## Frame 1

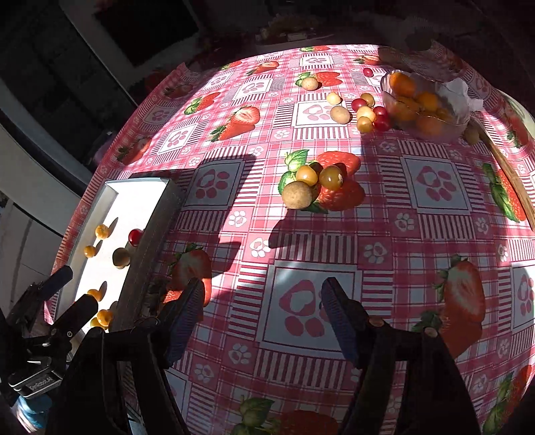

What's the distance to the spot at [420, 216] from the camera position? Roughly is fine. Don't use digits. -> fourteen centimetres
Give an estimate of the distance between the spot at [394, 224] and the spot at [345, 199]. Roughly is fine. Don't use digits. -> five centimetres
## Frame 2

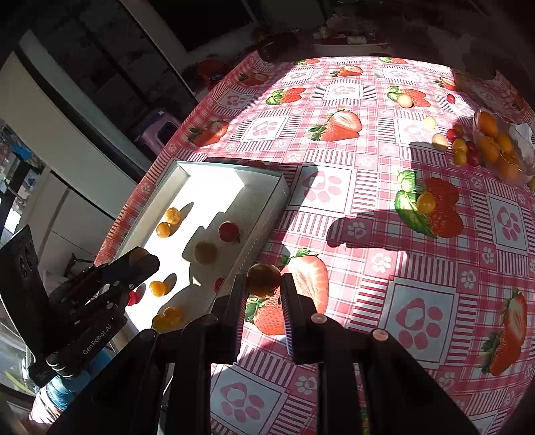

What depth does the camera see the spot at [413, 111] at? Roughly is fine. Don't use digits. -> twenty-two centimetres
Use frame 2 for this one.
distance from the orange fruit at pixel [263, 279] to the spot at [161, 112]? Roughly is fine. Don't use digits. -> one hundred forty-eight centimetres
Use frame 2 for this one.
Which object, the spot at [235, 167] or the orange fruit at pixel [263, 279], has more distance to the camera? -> the spot at [235, 167]
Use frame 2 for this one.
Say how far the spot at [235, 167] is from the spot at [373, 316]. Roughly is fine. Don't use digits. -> twenty-two centimetres
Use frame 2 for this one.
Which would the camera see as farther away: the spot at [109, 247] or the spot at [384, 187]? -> the spot at [109, 247]
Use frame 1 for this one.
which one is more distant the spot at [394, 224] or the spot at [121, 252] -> the spot at [121, 252]
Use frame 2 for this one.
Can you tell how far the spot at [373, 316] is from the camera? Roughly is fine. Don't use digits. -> fourteen centimetres
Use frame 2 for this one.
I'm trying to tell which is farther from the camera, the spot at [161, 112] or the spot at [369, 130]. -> the spot at [161, 112]
